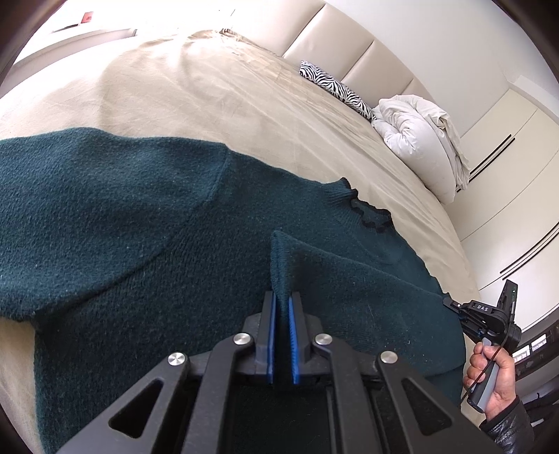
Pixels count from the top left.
Q1. What's the distance to the spot at pixel (375, 108) from the camera position (centimetres)?
A1. around 118.4 cm

Q2. Looking at this photo, what's the depth of the spot at pixel (194, 72) (centimetres)?
A2. around 25.3 cm

Q3. Which of the two, the spot at pixel (300, 189) or the spot at pixel (305, 413), is further from the camera?
A3. the spot at pixel (300, 189)

Q4. does the spot at pixel (161, 282) sit further than 5 cm away from the lens
Return a boolean.
A4. true

Q5. What's the depth of the spot at pixel (149, 86) in this frame (centimetres)?
A5. around 17.3 cm

Q6. Compute the depth of the spot at pixel (264, 99) in camera coordinates. Give it in centimetres.
A6. around 32.1 cm

Q7. If you stretched a string from the spot at pixel (264, 99) straight to the spot at pixel (149, 86), how long would it be (centimetres)?
A7. around 20.8 cm

